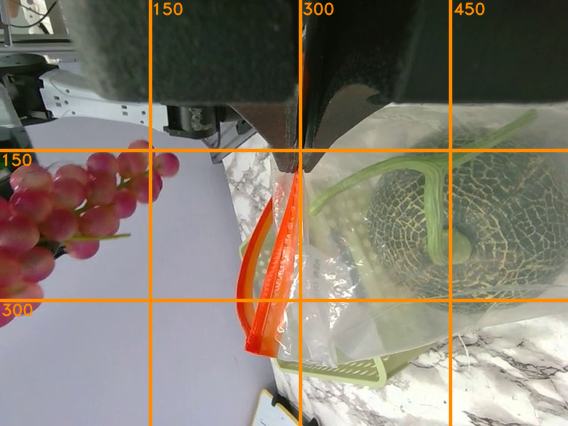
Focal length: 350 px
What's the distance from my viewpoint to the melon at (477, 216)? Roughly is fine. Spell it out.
sixteen centimetres

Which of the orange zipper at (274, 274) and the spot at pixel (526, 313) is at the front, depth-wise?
the orange zipper at (274, 274)

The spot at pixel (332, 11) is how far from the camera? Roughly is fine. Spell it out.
six centimetres

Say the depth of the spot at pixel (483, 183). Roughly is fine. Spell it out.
sixteen centimetres

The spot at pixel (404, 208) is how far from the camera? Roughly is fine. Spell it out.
sixteen centimetres

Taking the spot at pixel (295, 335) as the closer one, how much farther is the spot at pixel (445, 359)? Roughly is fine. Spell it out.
twenty centimetres

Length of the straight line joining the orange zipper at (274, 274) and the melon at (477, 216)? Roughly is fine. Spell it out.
ten centimetres

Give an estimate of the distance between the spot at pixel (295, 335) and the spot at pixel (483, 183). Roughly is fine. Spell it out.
eleven centimetres

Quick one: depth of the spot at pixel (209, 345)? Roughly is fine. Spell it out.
eighty-two centimetres

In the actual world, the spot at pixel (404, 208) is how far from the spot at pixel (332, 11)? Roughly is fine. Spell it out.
eleven centimetres

